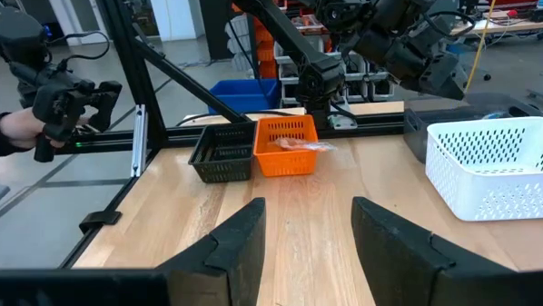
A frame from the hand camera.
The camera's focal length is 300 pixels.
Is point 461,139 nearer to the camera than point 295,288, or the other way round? point 295,288
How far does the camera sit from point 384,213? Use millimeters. 87 mm
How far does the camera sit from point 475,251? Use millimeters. 349 mm
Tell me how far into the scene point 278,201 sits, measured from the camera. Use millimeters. 472 mm
